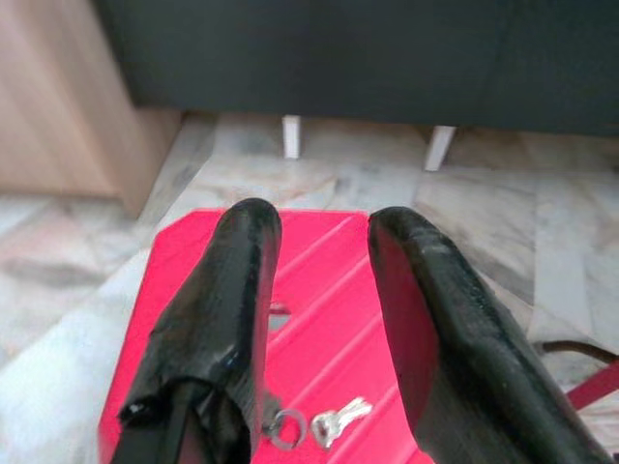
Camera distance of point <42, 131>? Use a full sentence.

Point <42, 131> lies at roughly 80.8 cm from the camera.

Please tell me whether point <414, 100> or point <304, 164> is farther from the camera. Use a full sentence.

Between point <414, 100> and point <304, 164>, the object deeper in the scene is point <304, 164>.

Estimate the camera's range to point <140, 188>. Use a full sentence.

From the lens, point <140, 188> is about 102.1 cm away.

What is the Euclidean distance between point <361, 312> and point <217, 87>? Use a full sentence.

The straight-line distance between point <361, 312> and point <217, 87> is 70.7 cm.

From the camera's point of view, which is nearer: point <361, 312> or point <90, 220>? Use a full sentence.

The nearer to the camera, of point <361, 312> and point <90, 220>, is point <361, 312>.

